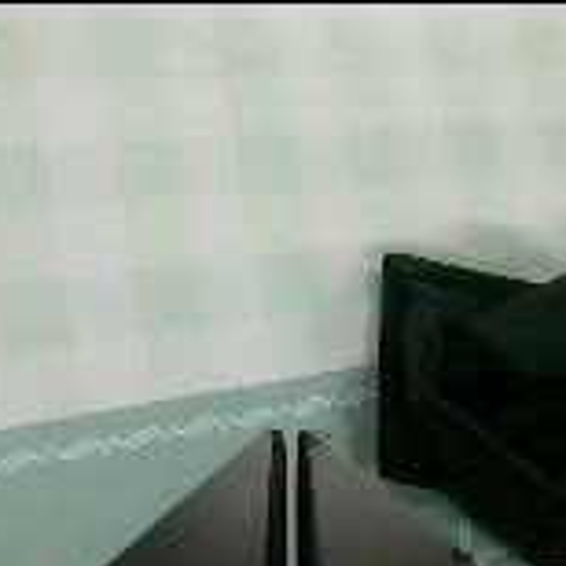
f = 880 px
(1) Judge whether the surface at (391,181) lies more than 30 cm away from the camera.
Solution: yes
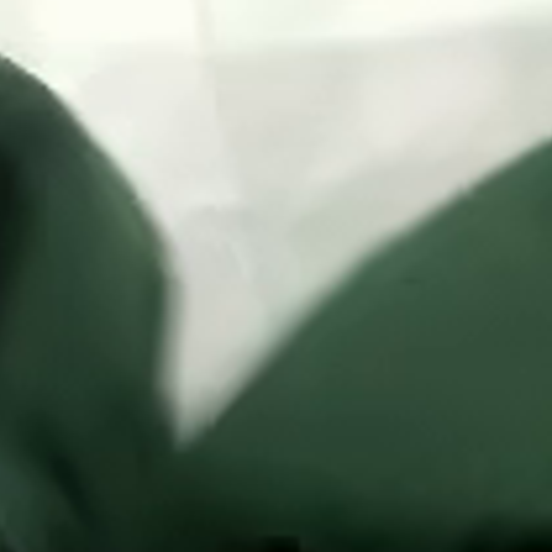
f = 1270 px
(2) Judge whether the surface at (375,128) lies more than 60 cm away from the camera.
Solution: no
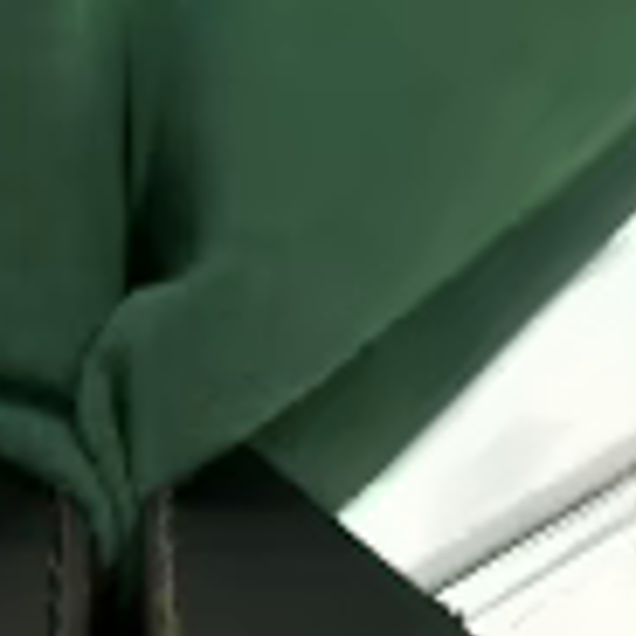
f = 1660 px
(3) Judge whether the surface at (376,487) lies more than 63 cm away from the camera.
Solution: no
